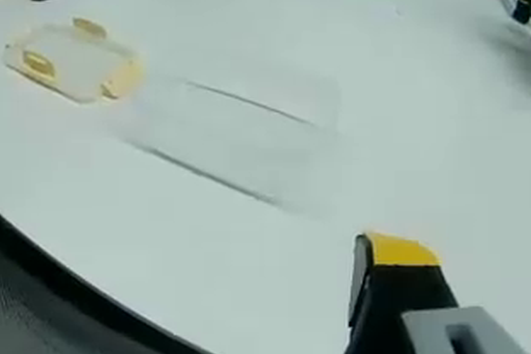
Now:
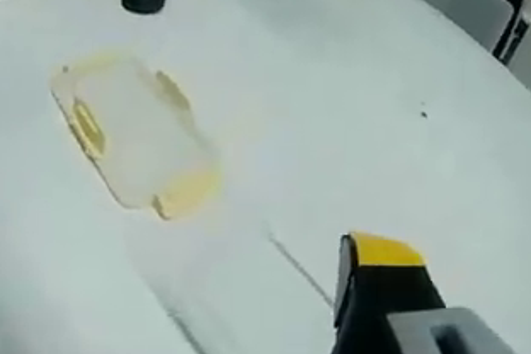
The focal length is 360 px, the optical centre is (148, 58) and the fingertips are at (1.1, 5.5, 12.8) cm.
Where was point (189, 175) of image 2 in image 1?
[121, 71]
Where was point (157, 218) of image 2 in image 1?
[109, 101]
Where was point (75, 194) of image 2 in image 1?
[45, 109]
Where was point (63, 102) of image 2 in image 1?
[14, 64]
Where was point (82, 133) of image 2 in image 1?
[35, 72]
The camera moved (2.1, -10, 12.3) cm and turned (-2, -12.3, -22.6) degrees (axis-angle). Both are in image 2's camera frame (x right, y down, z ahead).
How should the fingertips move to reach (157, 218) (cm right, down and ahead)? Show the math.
In image 1: (109, 101)
Lens distortion: too large to triangulate
Depth by eye ≈ 27.2 cm
Right of the camera ≈ 0.7 cm
Down from the camera ≈ 13.1 cm
Offset = (right, down, depth) - fingertips = (0.7, 13.1, 27.2) - (1.1, 5.5, 12.8) = (-0.4, 7.6, 14.4) cm
Between the fingers? no
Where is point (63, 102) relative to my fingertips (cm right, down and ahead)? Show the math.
In image 1: (14, 64)
Lens distortion: small
With the camera's turn undone = (14, 64) rotated by (2, 12.3, 22.6) degrees = (104, 17)
Shift in y = 17 - 102 = -85 px
Pixels from centre = 17 - 58 = -41 px
Depth = (focal length × move down - pixels from centre × move ahead) / shift = (360 × (-10) - (-41) × 12.3) / (-85) = (-3600 - (-504.3)) / (-85) = -3095.7 / (-85) = 36.4 cm
Right of the camera ≈ -8.8 cm
Down from the camera ≈ 4.7 cm
Offset = (right, down, depth) - fingertips = (-8.8, 4.7, 36.4) - (1.1, 5.5, 12.8) = (-9.9, -0.8, 23.6) cm
Between the fingers? no
